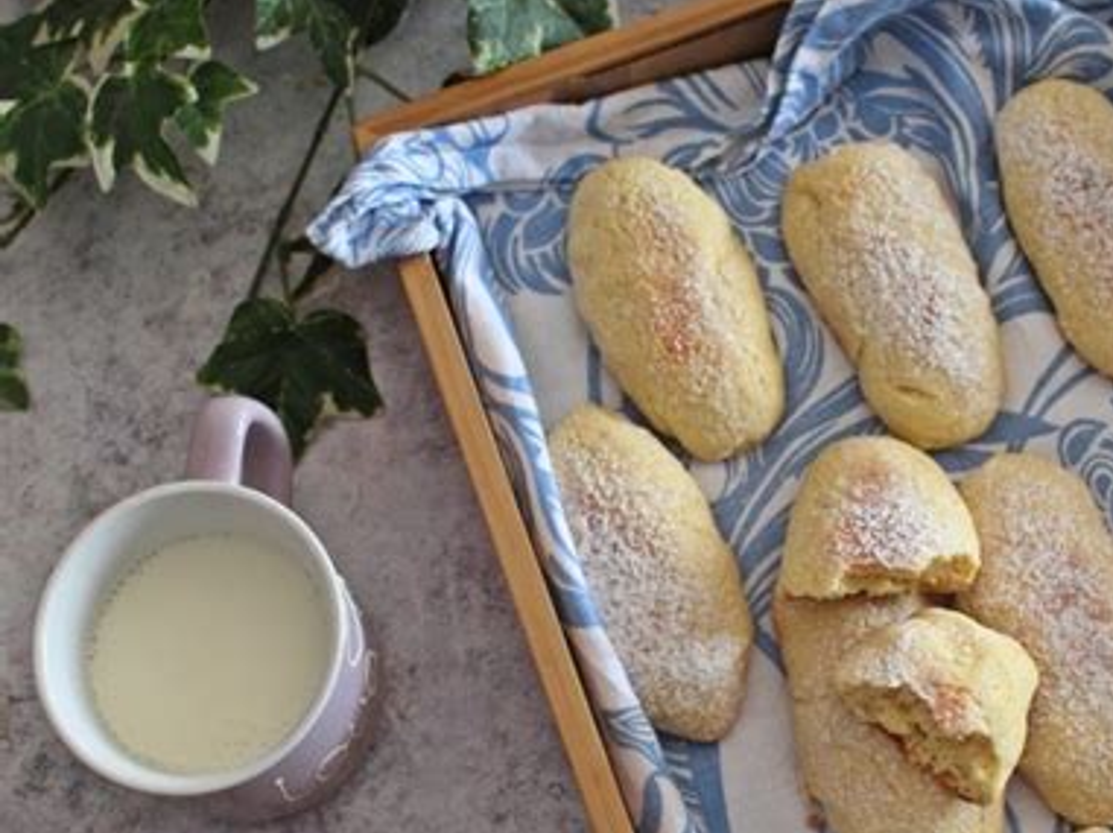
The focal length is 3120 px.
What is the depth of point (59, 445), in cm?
105.9
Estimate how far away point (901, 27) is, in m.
1.021
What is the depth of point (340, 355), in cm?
103.8
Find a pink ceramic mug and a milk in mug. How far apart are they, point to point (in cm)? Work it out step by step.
Pink ceramic mug: at (200, 510), depth: about 96.3 cm
Milk in mug: at (208, 653), depth: about 97.0 cm
Offset across the image: about 4.4 cm
Depth offset = 97.0 - 96.3 = 0.7 cm
Distance = sqrt(offset across the image^2 + depth offset^2) = sqrt(4.4^2 + 0.7^2) = 4.5 cm
